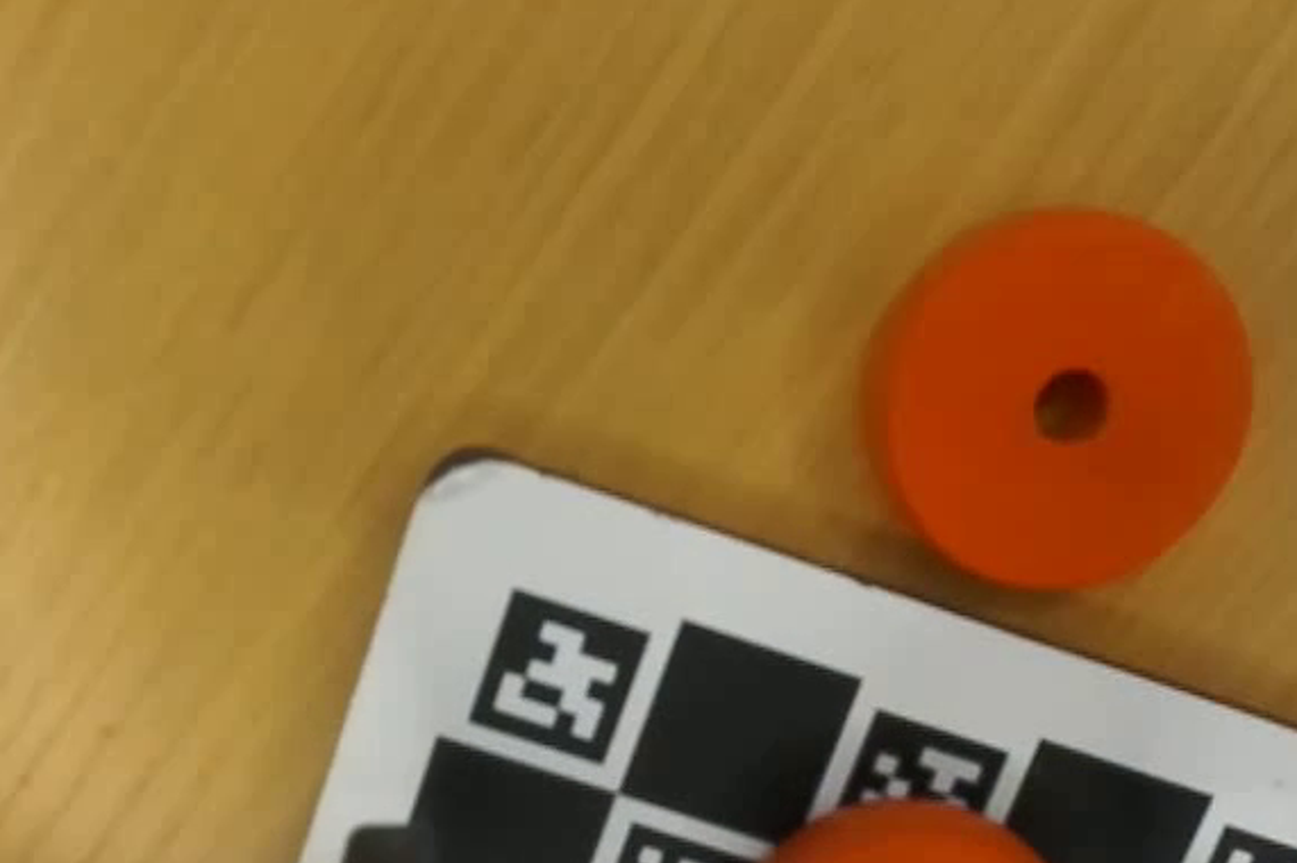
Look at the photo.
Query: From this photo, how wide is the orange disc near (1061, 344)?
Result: 0.036 metres
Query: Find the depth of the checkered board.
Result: 0.173 metres
